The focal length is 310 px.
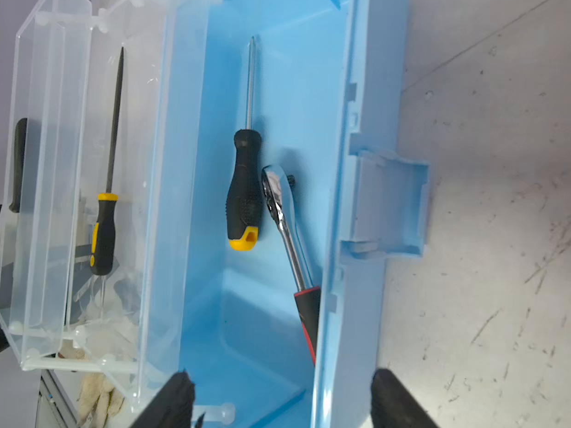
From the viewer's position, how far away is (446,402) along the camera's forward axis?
165 millimetres

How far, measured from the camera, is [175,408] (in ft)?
0.27

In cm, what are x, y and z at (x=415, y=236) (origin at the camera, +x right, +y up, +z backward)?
(7.1, -1.1, -17.3)

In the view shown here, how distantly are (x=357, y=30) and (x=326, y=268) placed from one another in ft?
0.29

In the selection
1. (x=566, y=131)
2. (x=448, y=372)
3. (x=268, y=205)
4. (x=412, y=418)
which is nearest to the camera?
(x=412, y=418)

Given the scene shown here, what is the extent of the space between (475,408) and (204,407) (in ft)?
0.50

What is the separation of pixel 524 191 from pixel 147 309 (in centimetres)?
19.9

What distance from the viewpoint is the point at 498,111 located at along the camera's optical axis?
0.16 metres

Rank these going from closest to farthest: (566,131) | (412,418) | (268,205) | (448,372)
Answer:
(412,418)
(566,131)
(448,372)
(268,205)

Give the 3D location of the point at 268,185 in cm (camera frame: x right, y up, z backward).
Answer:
(-1.2, 1.8, -21.1)

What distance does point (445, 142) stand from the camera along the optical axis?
17.2 cm

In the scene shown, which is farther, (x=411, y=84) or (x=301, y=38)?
(x=301, y=38)

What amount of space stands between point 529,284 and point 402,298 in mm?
59

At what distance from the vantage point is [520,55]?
15.4 centimetres

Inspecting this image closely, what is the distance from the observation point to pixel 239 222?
22.4cm

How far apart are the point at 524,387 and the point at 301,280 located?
0.12 metres

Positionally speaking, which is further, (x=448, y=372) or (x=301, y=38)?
(x=301, y=38)

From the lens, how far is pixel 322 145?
209 millimetres

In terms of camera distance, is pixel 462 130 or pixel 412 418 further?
pixel 462 130

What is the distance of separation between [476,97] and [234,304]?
0.688ft

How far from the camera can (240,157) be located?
0.23 meters

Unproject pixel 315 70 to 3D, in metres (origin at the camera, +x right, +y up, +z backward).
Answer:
(0.021, 0.092, -0.213)

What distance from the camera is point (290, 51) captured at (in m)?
0.23
